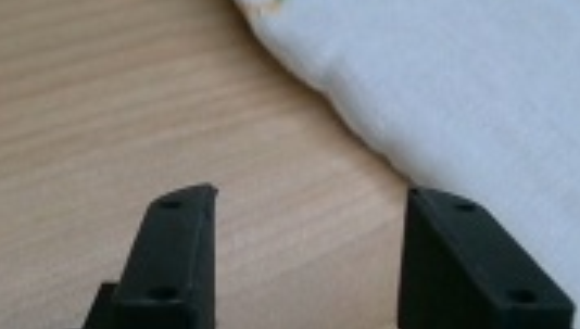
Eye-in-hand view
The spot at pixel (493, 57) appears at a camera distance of 19.8 cm.
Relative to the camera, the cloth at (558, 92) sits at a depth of 19.6 cm.
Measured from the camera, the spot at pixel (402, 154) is 17.3 cm away.
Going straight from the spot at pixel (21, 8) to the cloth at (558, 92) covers 14.2 cm.
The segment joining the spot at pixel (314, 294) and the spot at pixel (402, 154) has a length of 4.5 cm.
